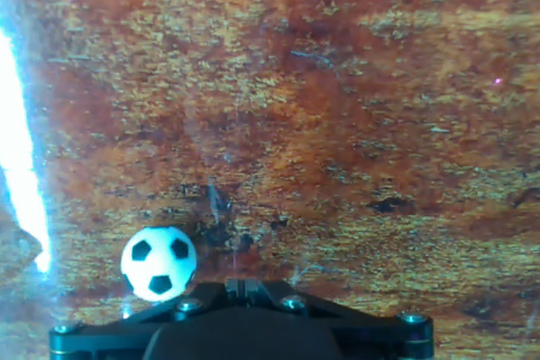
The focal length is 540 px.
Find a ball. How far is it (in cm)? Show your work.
Pixel: (157, 262)
Endpoints: (120, 264), (196, 264)
Apparent size = 196 − 120 = 76 px
True size ≈ 3.5 cm
Depth = focal length × true size / apparent size = 540 × 3.5 / 76 = 24.9 cm
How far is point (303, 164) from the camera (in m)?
0.26
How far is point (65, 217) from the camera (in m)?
0.28
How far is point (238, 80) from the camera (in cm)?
25.7
